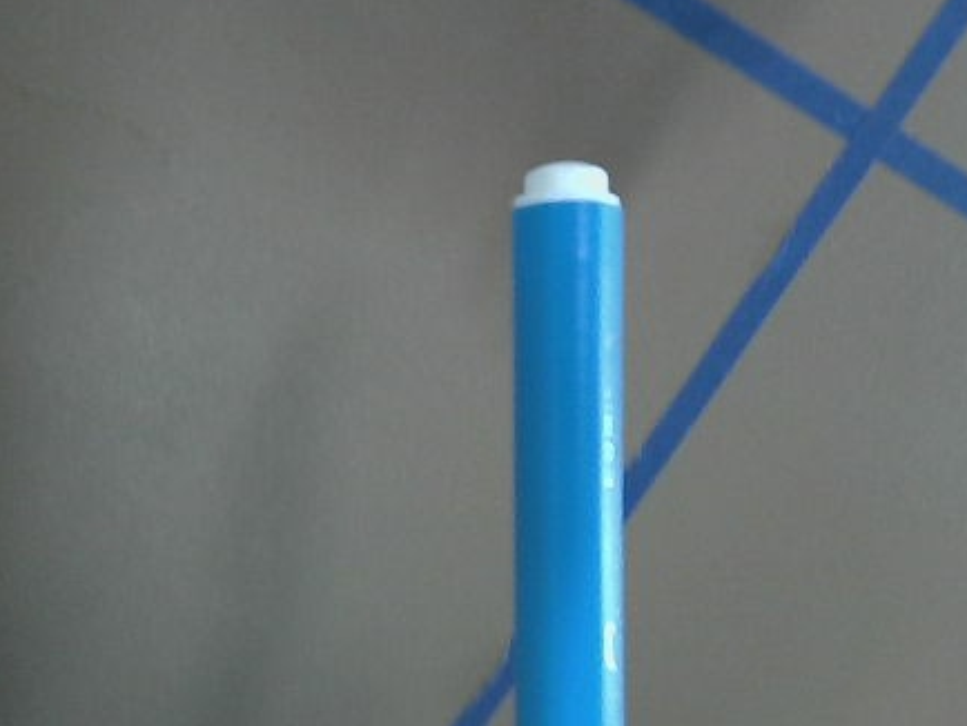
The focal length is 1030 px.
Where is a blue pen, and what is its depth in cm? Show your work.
Location: (569, 234)
Edges: (516, 516), (621, 516)
Span in the image = 621 - 516 = 105 px
Actual span ~ 1.4 cm
Distance = focal length * actual span / span in the image = 1030 * 1.4 / 105 = 13.7 cm
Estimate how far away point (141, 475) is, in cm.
27.3
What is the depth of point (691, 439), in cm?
30.1
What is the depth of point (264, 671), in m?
0.301
